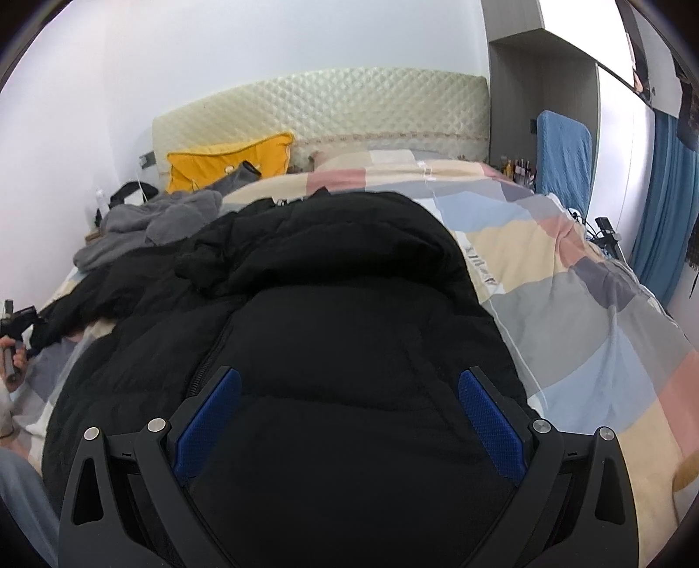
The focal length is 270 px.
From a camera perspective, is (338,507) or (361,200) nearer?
(338,507)

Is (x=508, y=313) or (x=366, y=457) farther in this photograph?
(x=508, y=313)

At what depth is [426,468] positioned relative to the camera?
5.34 inches

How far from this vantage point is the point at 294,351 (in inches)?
8.22

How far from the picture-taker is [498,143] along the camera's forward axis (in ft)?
3.550

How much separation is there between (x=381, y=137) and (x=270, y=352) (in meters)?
1.175

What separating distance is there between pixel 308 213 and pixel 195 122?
1.207 meters

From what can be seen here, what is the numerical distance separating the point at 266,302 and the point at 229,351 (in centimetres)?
7.8

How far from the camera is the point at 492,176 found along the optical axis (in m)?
0.819

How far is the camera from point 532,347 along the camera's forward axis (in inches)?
9.80

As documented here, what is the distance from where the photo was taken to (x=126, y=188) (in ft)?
3.767

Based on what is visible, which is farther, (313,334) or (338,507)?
(313,334)

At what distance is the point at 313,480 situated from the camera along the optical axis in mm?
126

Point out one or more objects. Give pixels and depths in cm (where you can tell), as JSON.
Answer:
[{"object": "headboard", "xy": [350, 105], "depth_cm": 100.0}, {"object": "bedspread", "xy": [581, 306]}, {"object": "grey fleece", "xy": [149, 227], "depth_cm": 55.2}, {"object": "black jacket", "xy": [332, 306], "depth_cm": 26.6}, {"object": "yellow cushion", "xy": [227, 162], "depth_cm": 100.1}]

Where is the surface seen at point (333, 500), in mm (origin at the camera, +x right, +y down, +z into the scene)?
(-8, 117, 117)

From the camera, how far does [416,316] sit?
0.285m

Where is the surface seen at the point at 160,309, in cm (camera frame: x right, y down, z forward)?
(-27.0, 2.7, 32.1)

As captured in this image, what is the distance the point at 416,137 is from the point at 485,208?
699 millimetres
